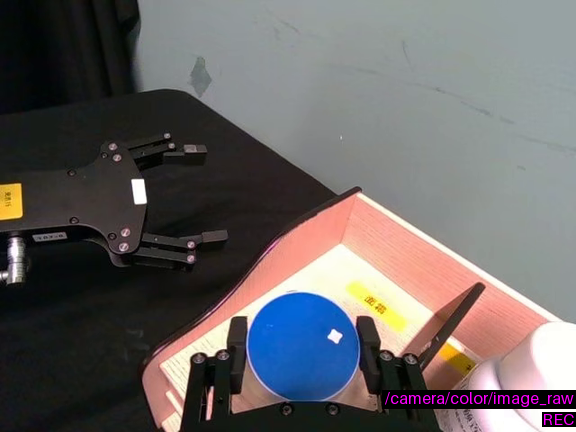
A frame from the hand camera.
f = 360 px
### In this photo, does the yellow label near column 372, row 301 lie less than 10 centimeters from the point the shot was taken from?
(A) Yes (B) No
(B)

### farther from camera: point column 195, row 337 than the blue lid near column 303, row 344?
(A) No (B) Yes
(B)

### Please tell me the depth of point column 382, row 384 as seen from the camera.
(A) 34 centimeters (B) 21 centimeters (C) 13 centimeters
(C)

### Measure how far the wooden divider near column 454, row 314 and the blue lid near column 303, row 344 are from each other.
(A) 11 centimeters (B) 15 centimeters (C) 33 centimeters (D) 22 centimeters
(A)

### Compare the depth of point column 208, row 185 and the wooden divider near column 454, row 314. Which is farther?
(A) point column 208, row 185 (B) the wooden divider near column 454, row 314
(A)

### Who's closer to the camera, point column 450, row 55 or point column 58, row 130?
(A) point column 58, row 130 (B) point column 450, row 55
(B)

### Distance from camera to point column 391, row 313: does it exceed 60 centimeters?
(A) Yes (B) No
(B)

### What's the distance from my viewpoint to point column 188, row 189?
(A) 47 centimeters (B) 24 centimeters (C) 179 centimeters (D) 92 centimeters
(A)

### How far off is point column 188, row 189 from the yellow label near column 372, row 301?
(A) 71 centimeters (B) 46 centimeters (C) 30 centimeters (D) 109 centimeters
(C)

